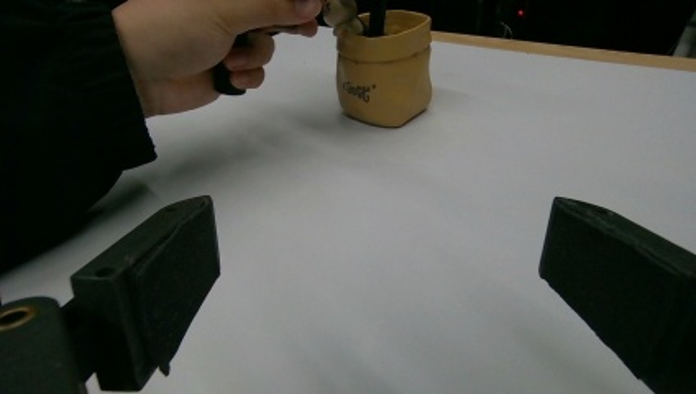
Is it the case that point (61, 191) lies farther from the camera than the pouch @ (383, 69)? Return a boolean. False
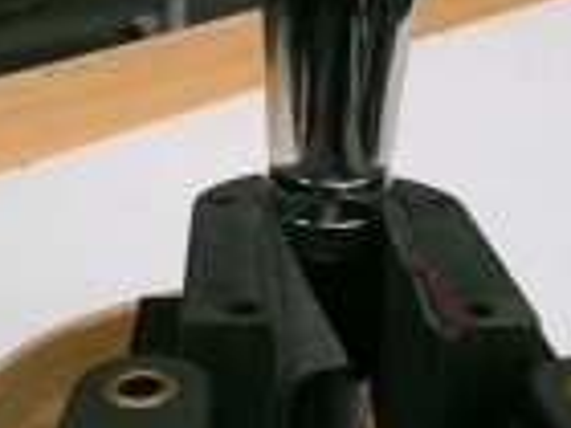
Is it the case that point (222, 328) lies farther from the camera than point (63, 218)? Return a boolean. False
